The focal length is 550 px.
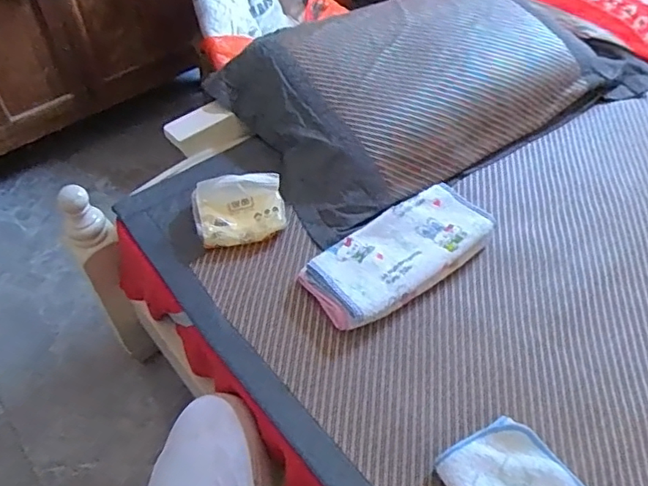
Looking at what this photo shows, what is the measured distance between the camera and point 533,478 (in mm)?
576

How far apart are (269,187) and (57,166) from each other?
39.67 inches

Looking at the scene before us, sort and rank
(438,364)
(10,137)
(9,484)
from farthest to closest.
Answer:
(10,137), (9,484), (438,364)

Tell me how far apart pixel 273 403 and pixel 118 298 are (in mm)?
473

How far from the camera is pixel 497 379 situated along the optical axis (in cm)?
67.5

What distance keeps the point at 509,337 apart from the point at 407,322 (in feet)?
0.43

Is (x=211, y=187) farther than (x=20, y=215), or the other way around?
(x=20, y=215)

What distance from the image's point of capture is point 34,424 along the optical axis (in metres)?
1.09

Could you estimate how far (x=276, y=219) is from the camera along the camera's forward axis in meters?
0.78

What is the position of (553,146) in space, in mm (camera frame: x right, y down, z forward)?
(378, -161, 930)

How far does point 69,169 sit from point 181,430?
3.727 ft

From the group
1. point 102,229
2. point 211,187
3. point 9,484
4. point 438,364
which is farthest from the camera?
point 9,484

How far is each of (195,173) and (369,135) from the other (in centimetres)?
28.6

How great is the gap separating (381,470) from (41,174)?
1315 mm

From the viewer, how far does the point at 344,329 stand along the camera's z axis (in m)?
0.69

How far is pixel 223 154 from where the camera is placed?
0.91m

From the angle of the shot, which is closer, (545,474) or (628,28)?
(545,474)

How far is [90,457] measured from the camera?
1037 millimetres

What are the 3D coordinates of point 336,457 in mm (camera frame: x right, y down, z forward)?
(13, 235, 601)

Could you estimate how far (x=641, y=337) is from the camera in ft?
2.37

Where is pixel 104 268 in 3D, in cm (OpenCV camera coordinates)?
(-37.0, 4.2, 90.2)

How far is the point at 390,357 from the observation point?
2.248 feet

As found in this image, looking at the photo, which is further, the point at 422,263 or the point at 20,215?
the point at 20,215
